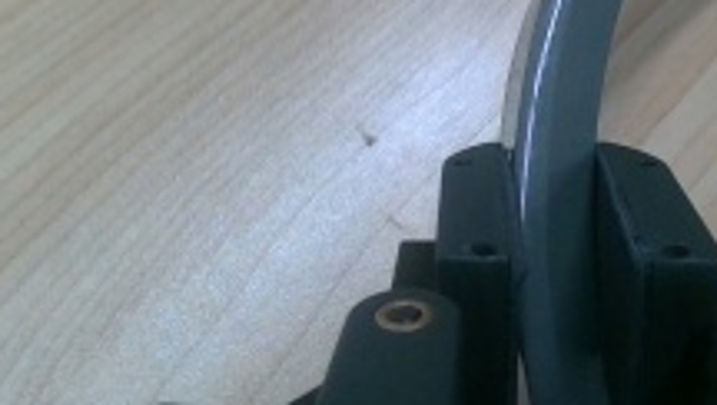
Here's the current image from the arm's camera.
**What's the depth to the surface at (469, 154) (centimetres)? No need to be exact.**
Roughly 11 cm

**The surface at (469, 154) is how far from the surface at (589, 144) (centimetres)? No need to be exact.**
Roughly 2 cm

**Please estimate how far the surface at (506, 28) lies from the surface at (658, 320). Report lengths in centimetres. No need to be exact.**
Roughly 11 cm

